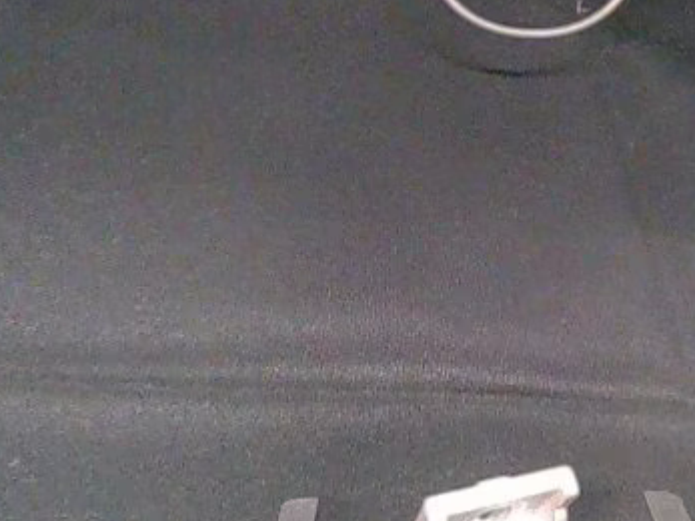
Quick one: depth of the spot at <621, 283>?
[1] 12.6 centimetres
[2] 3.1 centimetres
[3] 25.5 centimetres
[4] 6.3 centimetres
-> [3]
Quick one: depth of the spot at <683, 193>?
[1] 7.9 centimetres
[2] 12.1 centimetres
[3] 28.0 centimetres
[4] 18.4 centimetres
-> [3]
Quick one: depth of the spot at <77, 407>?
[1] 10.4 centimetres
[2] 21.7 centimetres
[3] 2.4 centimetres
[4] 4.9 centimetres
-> [2]
